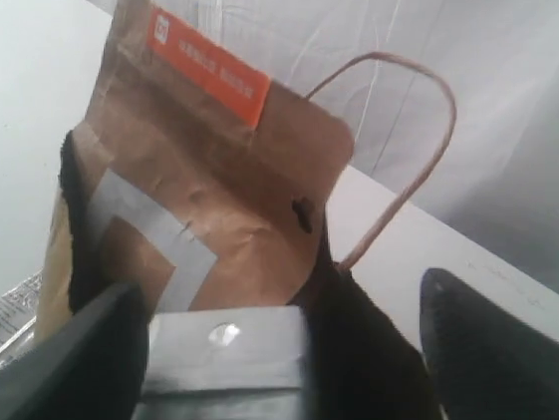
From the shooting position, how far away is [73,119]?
25.26 inches

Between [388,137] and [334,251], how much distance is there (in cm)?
25.8

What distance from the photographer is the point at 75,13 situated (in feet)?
2.83

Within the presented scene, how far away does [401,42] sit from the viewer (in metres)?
0.66

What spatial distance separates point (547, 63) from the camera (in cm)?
55.1

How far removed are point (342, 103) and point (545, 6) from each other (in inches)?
12.05

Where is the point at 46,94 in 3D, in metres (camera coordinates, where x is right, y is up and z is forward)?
(-0.321, 0.159, 0.668)

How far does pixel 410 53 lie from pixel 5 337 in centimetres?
57.0

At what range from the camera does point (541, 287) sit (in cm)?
58.7

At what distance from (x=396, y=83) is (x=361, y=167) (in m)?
0.15

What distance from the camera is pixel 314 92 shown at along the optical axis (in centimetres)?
79.0

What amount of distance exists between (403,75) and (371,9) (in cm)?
10.0

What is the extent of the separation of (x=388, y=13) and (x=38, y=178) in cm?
48.7

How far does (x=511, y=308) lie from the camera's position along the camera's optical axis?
55.5cm

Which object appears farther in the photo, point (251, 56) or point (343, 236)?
point (251, 56)

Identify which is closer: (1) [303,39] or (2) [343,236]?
(2) [343,236]

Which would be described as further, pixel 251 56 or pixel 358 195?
pixel 251 56

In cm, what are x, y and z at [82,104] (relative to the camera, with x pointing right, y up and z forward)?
(-27.2, 14.6, 67.0)

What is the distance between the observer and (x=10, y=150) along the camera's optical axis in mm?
575

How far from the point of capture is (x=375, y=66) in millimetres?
703

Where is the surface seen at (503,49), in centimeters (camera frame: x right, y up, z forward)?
(26.5, 19.0, 57.9)
